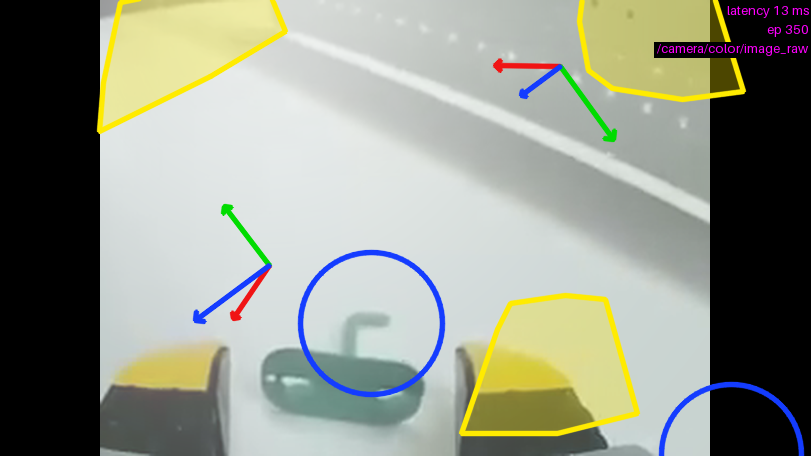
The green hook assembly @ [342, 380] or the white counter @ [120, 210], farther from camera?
the white counter
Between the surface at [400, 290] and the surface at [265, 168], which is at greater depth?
the surface at [265, 168]
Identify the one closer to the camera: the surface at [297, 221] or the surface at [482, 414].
the surface at [482, 414]
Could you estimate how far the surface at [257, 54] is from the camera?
roughly 0.389 m
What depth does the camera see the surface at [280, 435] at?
roughly 0.116 m
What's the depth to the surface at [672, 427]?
roughly 0.128 m
